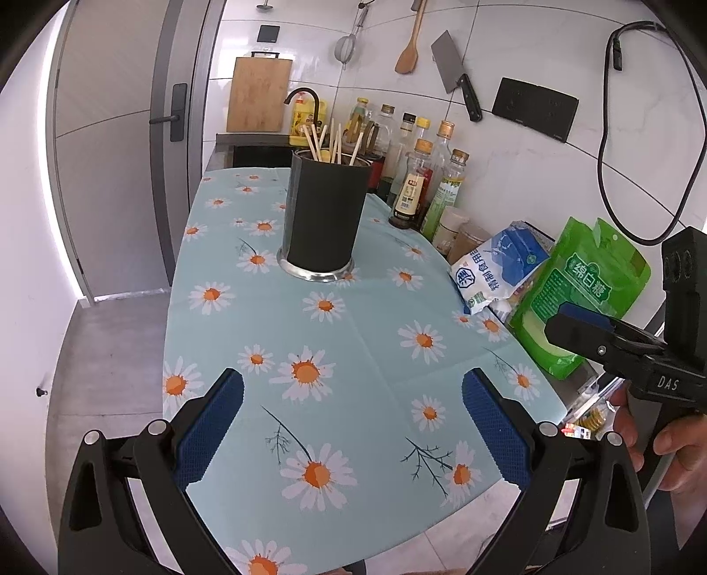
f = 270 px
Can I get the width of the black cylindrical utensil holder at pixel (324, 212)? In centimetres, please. 10.0 centimetres.
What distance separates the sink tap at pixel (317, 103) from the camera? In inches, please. 35.9 inches.
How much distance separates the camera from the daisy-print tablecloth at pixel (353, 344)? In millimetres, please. 308 millimetres.
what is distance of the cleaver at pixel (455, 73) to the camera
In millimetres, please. 433 millimetres.
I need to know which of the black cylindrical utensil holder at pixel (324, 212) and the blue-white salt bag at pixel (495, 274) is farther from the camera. The blue-white salt bag.
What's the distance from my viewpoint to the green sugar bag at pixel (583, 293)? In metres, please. 0.286 metres.
